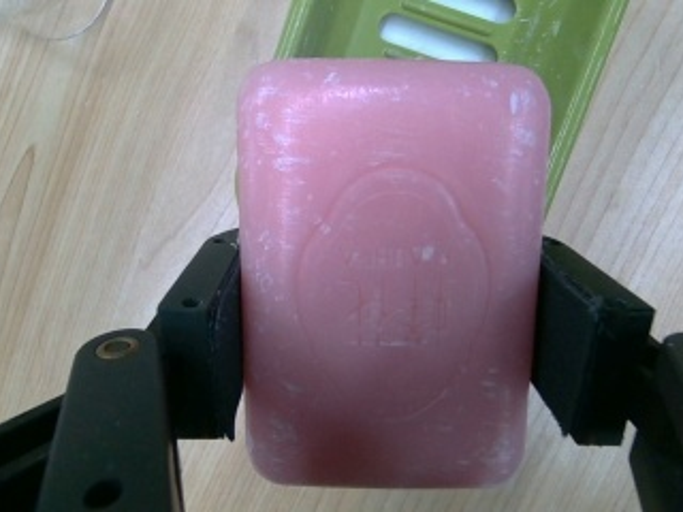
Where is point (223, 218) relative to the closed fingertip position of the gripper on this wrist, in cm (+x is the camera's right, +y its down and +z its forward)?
(-5.2, -2.2, 6.1)

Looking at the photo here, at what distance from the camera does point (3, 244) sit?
0.177 meters

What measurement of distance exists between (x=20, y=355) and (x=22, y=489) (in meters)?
0.148

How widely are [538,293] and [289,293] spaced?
4.5cm

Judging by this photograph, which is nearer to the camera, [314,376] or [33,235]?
[314,376]

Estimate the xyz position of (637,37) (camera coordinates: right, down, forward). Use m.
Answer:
(0.106, -0.079, 0.167)

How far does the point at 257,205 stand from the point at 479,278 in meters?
0.037

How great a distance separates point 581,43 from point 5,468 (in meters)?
0.166

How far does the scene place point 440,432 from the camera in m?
0.079

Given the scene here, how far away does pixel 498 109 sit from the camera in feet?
0.231

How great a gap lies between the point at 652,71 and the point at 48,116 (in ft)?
0.735

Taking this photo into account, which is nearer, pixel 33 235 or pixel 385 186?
pixel 385 186

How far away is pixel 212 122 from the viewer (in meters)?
0.172

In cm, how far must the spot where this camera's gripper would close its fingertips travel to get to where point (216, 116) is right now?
9.9

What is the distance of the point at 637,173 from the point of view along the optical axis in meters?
0.171

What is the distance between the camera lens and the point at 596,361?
0.230ft

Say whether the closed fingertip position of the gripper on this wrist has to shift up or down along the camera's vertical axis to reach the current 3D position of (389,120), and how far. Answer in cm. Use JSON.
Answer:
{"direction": "up", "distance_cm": 2.8}

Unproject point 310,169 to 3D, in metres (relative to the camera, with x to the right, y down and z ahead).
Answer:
(-0.005, -0.013, 0.071)

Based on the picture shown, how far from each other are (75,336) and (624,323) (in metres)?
0.185

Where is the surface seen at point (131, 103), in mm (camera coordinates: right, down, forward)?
(-79, -57, 172)

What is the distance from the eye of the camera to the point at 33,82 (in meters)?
0.172

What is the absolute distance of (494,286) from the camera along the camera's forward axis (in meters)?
0.076

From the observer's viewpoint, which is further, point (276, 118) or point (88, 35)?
point (88, 35)

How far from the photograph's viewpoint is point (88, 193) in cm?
17.5

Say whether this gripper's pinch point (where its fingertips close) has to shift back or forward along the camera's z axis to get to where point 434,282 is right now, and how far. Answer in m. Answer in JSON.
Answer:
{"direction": "back", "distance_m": 0.040}
